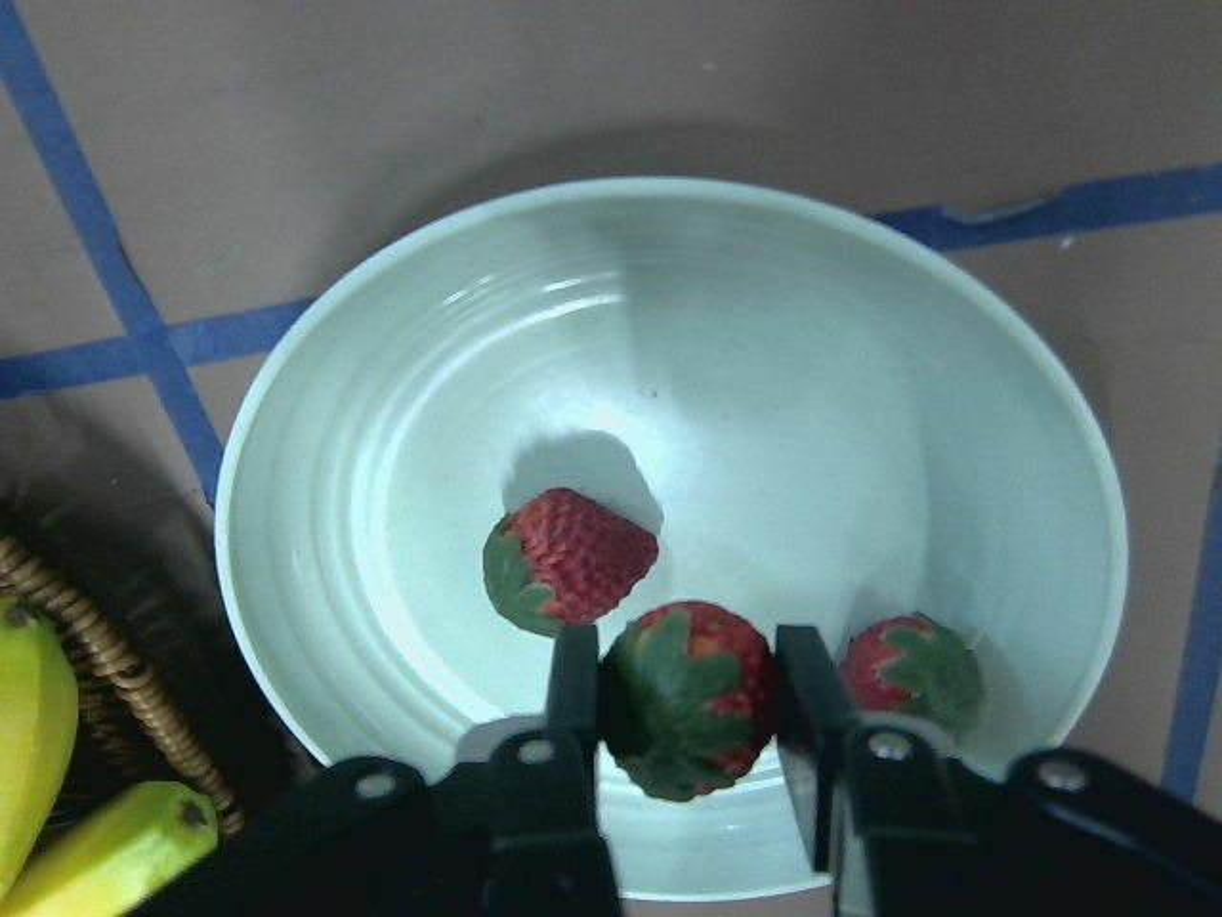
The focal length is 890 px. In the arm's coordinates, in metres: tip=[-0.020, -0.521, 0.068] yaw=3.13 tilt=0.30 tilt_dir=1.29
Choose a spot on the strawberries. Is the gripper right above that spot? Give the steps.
Strawberries: at (686, 694)
Going straight down, the gripper lands at: (690, 672)
Error right in the image ≈ 0.000 m
Error up in the image ≈ 0.012 m, after correcting for the viewing angle (in raw pixels, the point is below the landing spot)
Image right, in the arm's axes = (cos(yaw), sin(yaw)) = (cos(3.13), sin(3.13)) = (-1.000, 0.012)
Image up, in the arm's axes = (-sin(yaw), cos(yaw)) = (-0.012, -1.000)
Move = error right × image right + error up × image up = 0.000 × (-1.000, 0.012) + 0.012 × (-0.012, -1.000) = (0.000, -0.012) m
Goal = tip + move = (-0.020, -0.521) + (0.000, -0.012) = (-0.020, -0.533) m
Distance to move = √(0.000² + (-0.012)²) = 0.012 m
Lined up (within 0.02 m)? 0.012 < 0.02, so yes
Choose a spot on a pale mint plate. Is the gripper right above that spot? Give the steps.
Pale mint plate: at (764, 383)
Going straight down, the gripper lands at: (690, 672)
Error right in the image ≈ 0.014 m
Error up in the image ≈ 0.033 m
Image right, in the arm's axes = (cos(yaw), sin(yaw)) = (cos(3.13), sin(3.13)) = (-1.000, 0.012)
Image up, in the arm's axes = (-sin(yaw), cos(yaw)) = (-0.012, -1.000)
Move = error right × image right + error up × image up = 0.014 × (-1.000, 0.012) + 0.033 × (-0.012, -1.000) = (-0.014, -0.033) m
Goal = tip + move = (-0.020, -0.521) + (-0.014, -0.033) = (-0.034, -0.554) m
Distance to move = √((-0.014)² + (-0.033)²) = 0.036 m
Lined up (within 0.02 m)? 0.036 ≥ 0.02, so no
